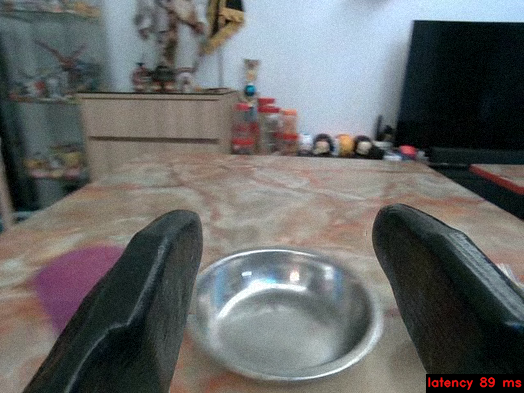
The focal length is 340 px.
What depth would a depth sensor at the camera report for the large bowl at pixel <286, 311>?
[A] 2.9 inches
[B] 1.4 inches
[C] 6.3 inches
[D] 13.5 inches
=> D
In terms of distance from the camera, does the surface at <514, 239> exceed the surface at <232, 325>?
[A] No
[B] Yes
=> B
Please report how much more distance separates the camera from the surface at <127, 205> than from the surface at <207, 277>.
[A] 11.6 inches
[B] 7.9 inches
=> A
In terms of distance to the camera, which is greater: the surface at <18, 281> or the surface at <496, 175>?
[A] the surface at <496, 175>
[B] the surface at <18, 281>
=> A
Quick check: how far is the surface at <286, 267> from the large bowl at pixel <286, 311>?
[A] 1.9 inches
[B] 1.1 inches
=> A
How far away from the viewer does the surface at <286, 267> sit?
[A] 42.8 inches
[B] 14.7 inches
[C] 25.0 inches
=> B
